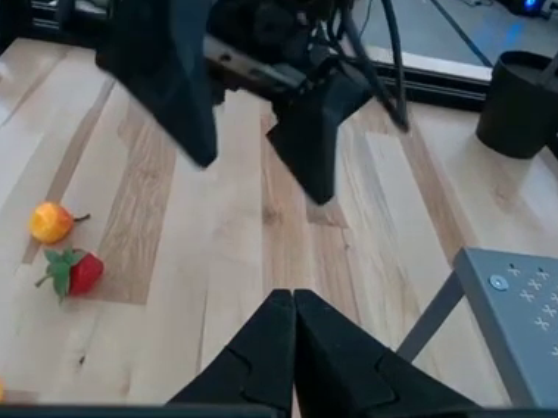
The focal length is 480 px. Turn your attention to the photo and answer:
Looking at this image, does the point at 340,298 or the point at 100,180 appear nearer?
the point at 340,298

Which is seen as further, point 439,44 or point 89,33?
point 439,44

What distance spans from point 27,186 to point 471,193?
0.461 metres

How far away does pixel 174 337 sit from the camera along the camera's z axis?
32.7 cm

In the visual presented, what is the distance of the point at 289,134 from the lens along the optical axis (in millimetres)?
282

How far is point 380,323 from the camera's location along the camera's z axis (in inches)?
14.97

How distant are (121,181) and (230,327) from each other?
18.4cm

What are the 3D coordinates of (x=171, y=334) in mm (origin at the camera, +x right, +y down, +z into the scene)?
(-76, 89, 328)

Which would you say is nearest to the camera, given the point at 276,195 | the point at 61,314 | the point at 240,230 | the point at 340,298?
the point at 61,314

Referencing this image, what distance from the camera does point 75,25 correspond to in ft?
0.711

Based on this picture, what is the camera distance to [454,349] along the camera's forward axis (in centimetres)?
37.6

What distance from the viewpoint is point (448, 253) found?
463 millimetres

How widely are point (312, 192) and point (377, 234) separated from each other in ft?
0.741

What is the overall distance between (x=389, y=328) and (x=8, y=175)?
35.1 cm

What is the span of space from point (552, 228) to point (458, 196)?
104 mm

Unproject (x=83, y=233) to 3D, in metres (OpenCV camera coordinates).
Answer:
(-0.160, 0.020, 0.379)

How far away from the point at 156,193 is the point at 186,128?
0.813 ft

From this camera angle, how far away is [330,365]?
0.070 m

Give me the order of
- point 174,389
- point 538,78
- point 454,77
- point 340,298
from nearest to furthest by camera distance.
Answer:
point 174,389, point 340,298, point 538,78, point 454,77

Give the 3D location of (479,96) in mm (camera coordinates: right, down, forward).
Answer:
(289, -163, 719)

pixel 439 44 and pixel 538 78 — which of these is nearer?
pixel 538 78

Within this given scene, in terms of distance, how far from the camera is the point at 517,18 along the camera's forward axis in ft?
14.492

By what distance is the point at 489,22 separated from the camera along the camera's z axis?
412.0 centimetres
